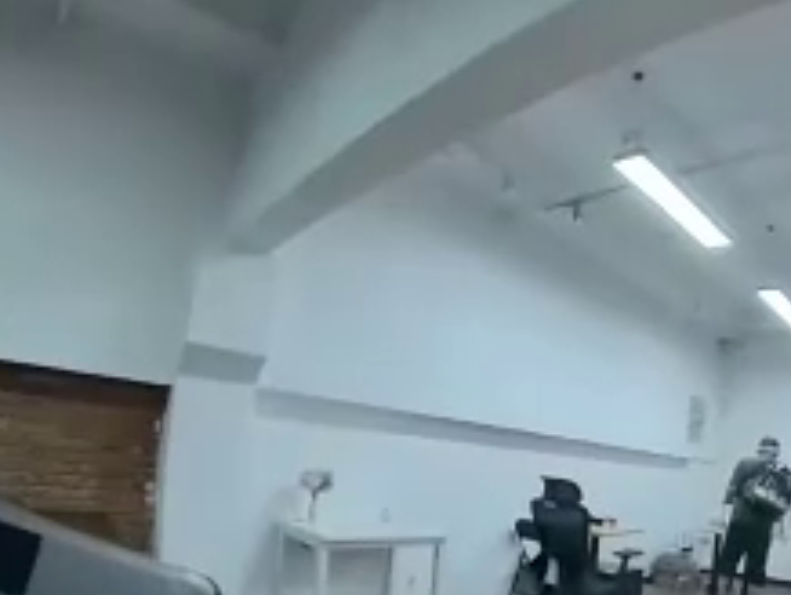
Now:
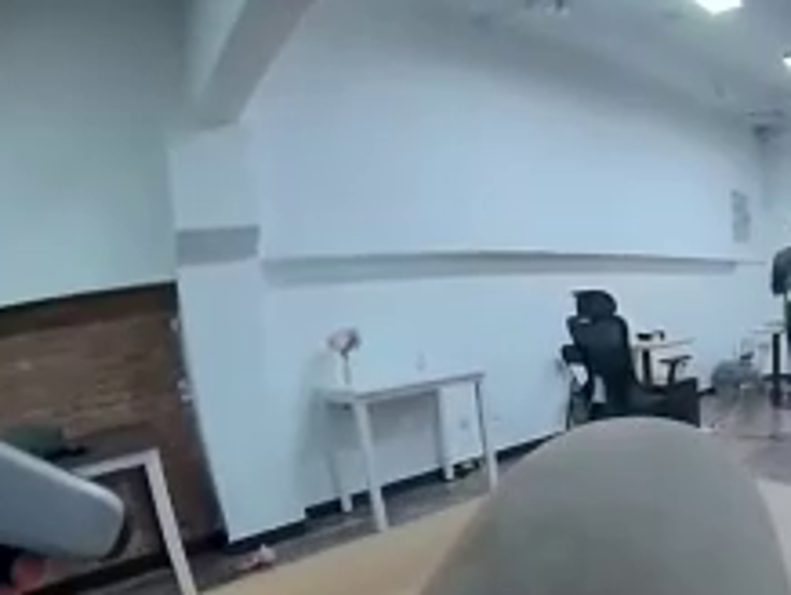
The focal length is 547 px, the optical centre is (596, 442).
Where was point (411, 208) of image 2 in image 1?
[406, 369]
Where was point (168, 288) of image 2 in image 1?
[162, 391]
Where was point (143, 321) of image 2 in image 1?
[129, 414]
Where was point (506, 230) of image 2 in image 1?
[487, 405]
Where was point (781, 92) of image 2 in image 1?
[749, 315]
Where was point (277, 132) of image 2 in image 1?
[301, 271]
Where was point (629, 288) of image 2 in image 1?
[590, 475]
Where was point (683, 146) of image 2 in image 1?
[656, 351]
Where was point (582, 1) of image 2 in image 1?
[594, 215]
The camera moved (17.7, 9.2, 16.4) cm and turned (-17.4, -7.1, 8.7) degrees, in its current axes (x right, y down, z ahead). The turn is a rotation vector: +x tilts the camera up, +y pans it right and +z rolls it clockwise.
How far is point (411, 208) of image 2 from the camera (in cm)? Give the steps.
Match in image 1: (406, 369)
Lens distortion: too large to triangulate
Depth ≈ 305.9 cm
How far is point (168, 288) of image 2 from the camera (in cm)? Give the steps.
Match in image 1: (162, 391)
Lens distortion: too large to triangulate
Depth ≈ 227.4 cm
